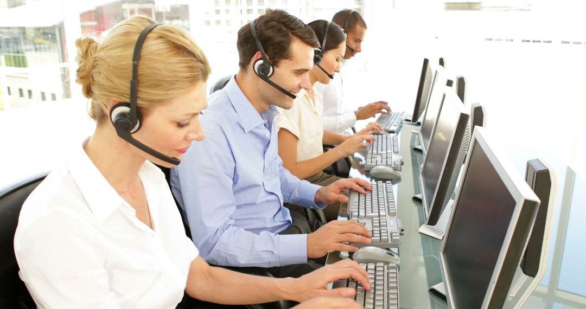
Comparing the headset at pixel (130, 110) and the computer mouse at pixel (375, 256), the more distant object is the computer mouse.
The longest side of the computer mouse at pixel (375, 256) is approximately 0.1 m.
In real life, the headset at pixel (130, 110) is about 0.2 m long.
